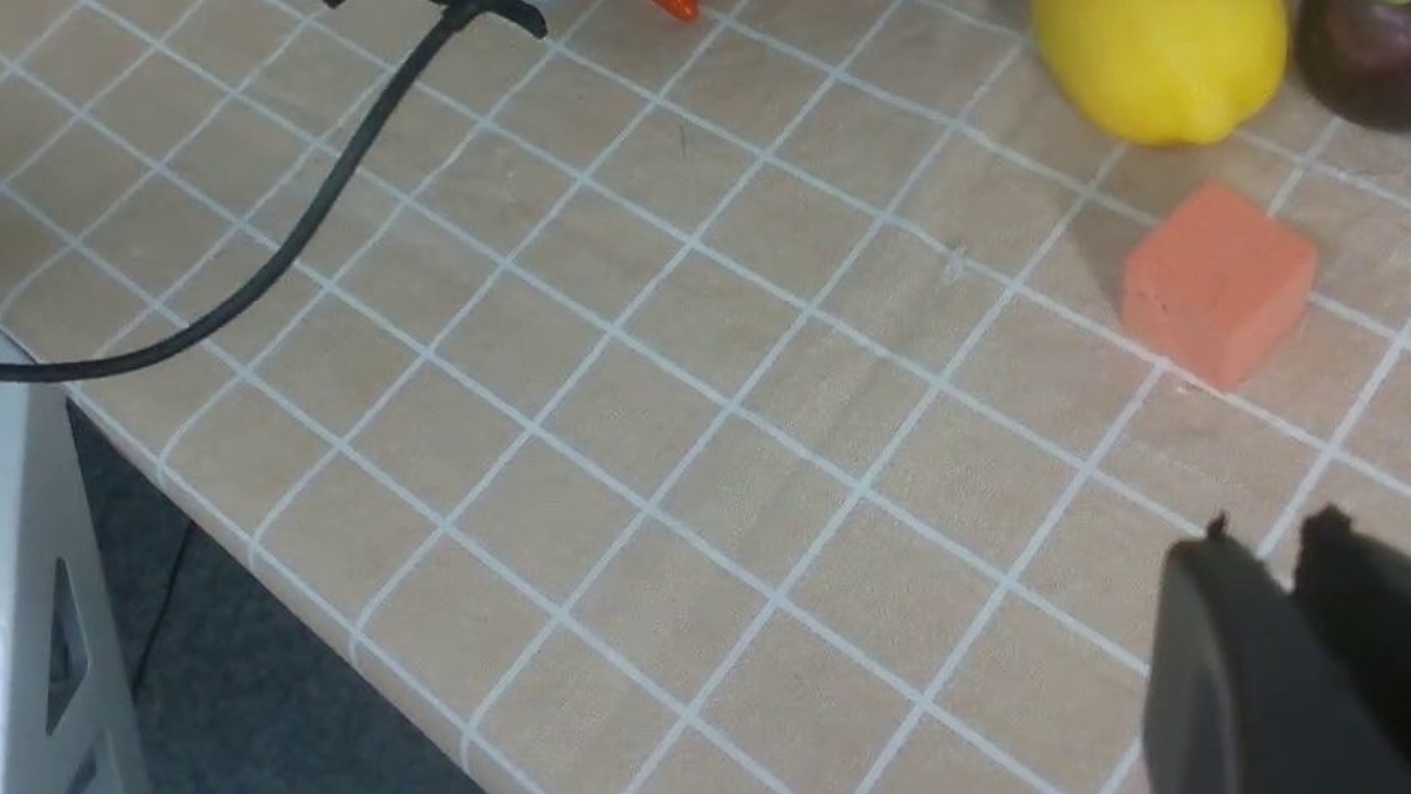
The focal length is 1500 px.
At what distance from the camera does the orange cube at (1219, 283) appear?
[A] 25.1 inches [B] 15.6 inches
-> B
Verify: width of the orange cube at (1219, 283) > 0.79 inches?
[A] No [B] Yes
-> B
